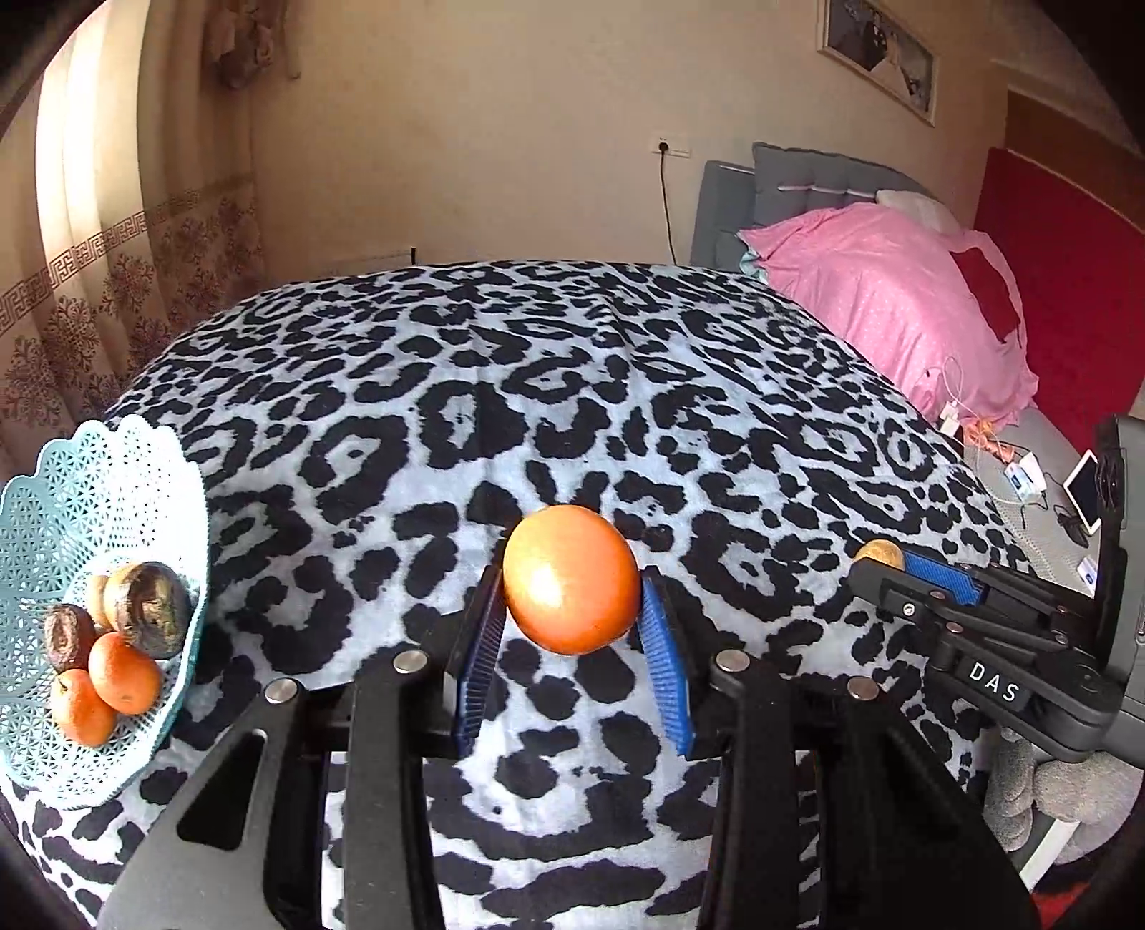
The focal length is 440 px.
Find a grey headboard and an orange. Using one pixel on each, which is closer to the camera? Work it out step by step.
Grey headboard: at (788, 182), depth ≈ 126.6 cm
Orange: at (570, 569), depth ≈ 10.6 cm
Comparison: 10.6 < 126.6
Answer: orange
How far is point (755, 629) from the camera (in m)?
0.184
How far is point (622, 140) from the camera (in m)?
1.268
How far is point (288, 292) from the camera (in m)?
0.382
